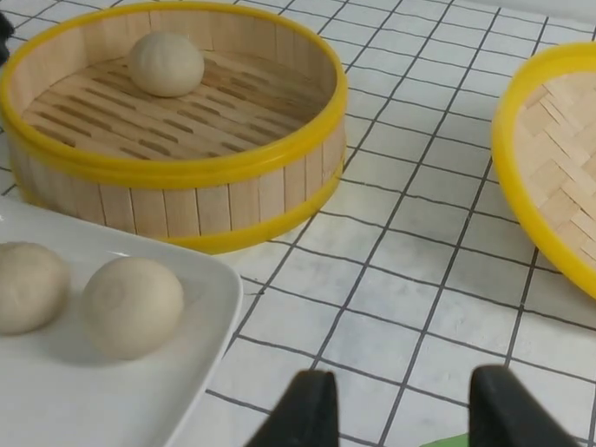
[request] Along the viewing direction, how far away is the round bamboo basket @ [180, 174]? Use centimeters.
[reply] about 44.0 centimeters
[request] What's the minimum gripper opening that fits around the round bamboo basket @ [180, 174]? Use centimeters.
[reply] about 20.4 centimeters
